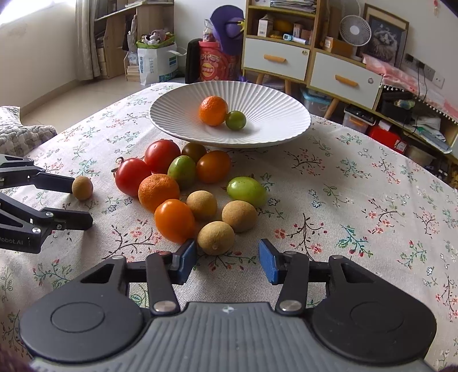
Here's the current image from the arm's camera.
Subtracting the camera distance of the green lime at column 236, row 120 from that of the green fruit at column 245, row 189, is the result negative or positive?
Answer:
Negative.
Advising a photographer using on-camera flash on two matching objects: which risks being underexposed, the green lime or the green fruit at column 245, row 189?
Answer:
The green lime.
